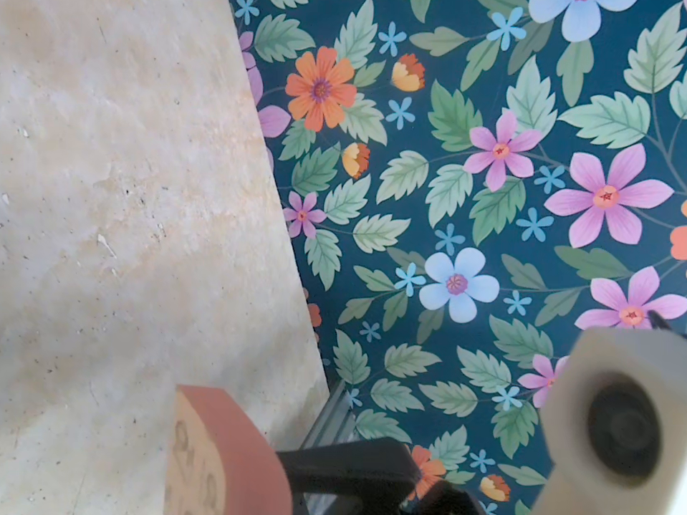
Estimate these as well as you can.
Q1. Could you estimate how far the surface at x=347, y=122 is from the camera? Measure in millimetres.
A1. 639 mm

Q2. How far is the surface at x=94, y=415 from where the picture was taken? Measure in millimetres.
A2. 268 mm

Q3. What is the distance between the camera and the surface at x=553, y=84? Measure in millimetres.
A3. 578 mm

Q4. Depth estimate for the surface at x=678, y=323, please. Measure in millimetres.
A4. 598 mm

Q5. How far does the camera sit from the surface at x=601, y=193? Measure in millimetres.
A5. 590 mm

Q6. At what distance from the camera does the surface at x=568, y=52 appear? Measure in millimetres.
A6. 567 mm

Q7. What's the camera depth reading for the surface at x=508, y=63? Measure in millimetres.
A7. 583 mm

